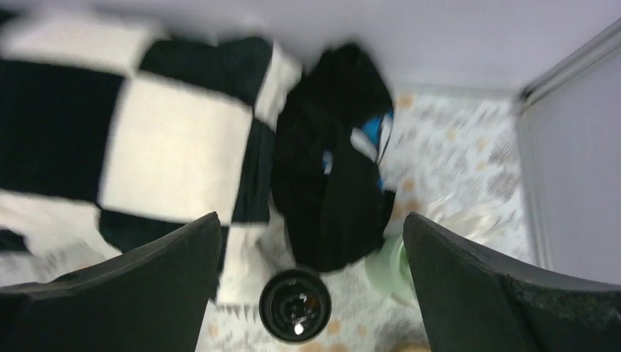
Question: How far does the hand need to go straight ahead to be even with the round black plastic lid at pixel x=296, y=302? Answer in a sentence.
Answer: The forward offset of the round black plastic lid at pixel x=296, y=302 from the gripper's fingertips along the gripper's axis is 0.049 meters.

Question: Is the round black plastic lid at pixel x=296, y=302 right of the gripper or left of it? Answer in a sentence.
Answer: To center on the round black plastic lid at pixel x=296, y=302, the arm must translate left.

